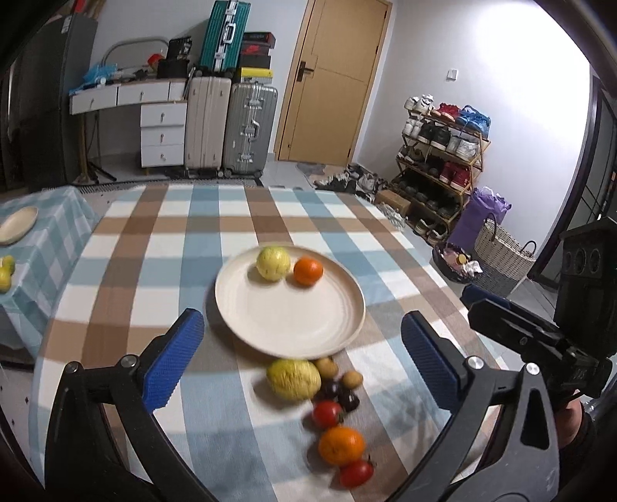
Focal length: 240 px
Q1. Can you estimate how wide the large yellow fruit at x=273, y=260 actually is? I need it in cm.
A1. Roughly 5.5 cm.

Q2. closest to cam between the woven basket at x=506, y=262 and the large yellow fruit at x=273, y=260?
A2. The large yellow fruit.

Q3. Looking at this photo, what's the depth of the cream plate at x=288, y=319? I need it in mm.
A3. Roughly 335 mm.

